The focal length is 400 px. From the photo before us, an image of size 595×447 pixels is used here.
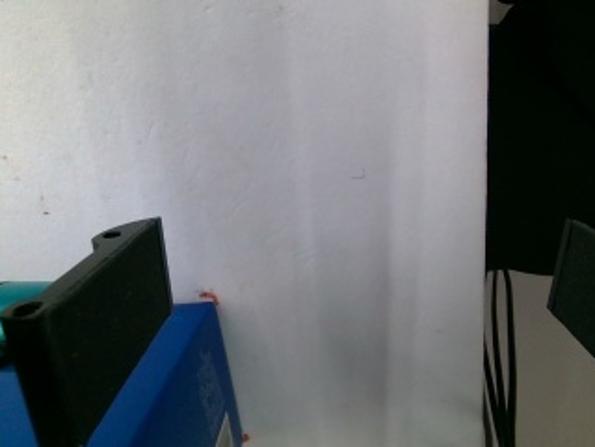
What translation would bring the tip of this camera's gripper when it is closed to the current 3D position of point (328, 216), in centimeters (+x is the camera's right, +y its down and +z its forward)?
(-0.2, -1.0, 8.7)

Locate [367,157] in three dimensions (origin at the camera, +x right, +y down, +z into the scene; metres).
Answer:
(0.033, -0.031, 0.189)

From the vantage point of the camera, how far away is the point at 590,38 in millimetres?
251

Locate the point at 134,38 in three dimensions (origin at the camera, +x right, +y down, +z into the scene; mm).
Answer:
(-73, -83, 184)

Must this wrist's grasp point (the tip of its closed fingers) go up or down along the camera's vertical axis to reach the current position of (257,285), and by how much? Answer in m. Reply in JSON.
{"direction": "down", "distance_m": 0.026}

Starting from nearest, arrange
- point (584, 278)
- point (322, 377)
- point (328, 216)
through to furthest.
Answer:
point (584, 278) < point (328, 216) < point (322, 377)

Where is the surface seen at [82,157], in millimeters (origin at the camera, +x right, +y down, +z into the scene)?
(-104, -32, 201)

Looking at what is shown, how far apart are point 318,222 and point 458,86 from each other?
0.090 m

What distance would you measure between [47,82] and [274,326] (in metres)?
0.161

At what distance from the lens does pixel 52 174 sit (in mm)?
205

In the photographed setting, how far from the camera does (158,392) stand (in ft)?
0.497

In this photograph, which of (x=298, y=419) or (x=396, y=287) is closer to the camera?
(x=396, y=287)

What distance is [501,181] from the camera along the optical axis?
0.280 metres

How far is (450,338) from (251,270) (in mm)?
112

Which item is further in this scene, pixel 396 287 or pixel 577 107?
pixel 577 107

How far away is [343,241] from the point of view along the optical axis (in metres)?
0.202

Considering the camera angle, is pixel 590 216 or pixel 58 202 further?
pixel 590 216

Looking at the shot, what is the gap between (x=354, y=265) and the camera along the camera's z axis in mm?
205

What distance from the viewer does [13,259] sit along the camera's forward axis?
0.220m

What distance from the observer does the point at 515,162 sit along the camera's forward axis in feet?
0.909

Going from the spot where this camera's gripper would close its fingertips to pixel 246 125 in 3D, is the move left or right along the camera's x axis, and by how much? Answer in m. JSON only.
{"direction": "left", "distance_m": 0.041}

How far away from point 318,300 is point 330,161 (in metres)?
0.073

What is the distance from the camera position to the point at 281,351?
0.727 ft

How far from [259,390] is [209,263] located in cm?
8.0

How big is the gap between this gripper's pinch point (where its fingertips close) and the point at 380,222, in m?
0.089

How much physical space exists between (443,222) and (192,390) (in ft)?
0.456

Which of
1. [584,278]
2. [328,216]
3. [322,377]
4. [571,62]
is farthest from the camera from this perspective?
[571,62]
